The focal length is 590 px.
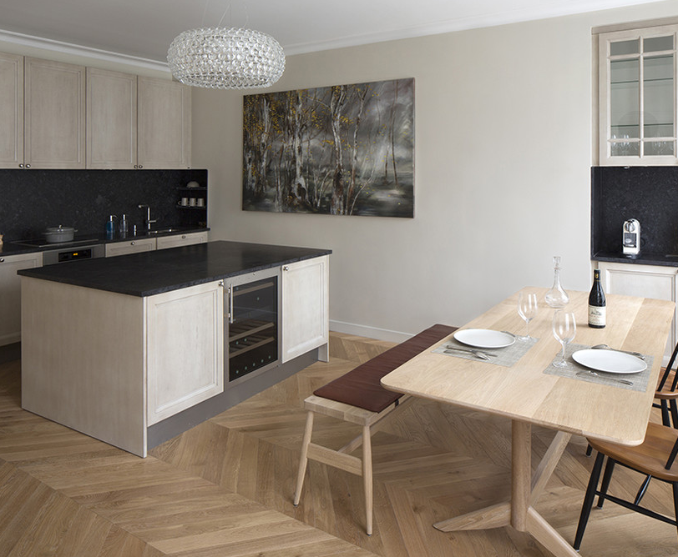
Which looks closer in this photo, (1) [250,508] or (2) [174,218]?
(1) [250,508]

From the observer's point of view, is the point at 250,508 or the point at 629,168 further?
the point at 629,168

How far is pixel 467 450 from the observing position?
319 centimetres

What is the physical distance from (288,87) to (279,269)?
7.67 ft

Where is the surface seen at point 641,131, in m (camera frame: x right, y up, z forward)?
(2.05, 1.00, 4.03)

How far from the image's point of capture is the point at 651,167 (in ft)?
14.2

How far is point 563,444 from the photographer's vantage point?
2433 millimetres

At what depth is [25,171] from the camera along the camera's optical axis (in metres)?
5.19

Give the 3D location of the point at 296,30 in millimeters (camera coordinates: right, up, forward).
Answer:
(-343, 2021, 4845)

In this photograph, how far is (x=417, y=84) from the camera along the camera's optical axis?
4.87 meters

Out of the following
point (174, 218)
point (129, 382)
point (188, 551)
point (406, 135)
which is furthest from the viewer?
point (174, 218)

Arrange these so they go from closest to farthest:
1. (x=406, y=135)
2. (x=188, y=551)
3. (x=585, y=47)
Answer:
1. (x=188, y=551)
2. (x=585, y=47)
3. (x=406, y=135)

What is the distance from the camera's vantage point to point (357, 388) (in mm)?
2732

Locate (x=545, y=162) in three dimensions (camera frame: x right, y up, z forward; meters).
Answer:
(1.53, 0.86, 4.39)

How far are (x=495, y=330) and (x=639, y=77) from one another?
246 centimetres

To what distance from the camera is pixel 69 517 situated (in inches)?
99.6

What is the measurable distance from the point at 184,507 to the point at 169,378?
77cm

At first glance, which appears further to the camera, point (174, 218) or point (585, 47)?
point (174, 218)

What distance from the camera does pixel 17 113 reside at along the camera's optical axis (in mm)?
4719

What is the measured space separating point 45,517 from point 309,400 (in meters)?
1.23

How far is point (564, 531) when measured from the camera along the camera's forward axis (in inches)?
95.6

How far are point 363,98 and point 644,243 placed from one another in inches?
99.7

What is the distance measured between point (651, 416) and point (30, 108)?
5.07 meters
